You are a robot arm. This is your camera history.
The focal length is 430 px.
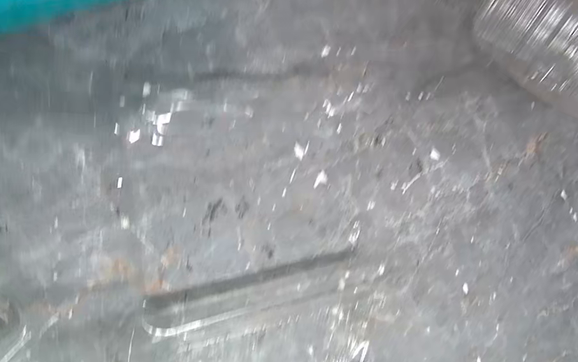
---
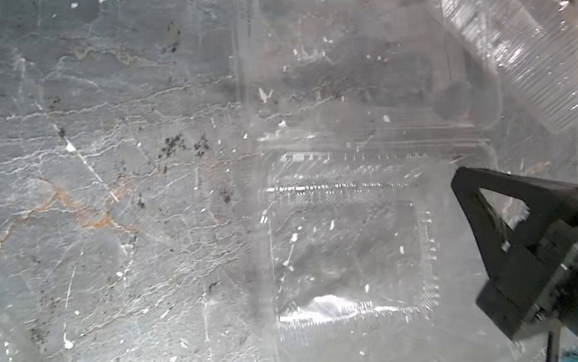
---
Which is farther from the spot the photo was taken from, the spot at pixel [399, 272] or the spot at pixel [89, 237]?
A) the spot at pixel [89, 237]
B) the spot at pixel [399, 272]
B) the spot at pixel [399, 272]
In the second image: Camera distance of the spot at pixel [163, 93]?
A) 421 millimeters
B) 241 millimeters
B) 241 millimeters
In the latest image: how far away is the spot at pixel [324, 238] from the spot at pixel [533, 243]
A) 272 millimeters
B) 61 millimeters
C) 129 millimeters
C) 129 millimeters
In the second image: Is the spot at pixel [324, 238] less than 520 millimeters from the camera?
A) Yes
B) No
A) Yes
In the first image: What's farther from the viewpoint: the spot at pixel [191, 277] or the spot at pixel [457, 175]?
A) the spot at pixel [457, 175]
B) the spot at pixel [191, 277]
A) the spot at pixel [457, 175]
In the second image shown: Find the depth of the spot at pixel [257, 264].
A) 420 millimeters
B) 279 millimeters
B) 279 millimeters
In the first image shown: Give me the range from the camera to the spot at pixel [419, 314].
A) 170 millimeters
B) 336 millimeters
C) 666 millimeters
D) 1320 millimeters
B) 336 millimeters
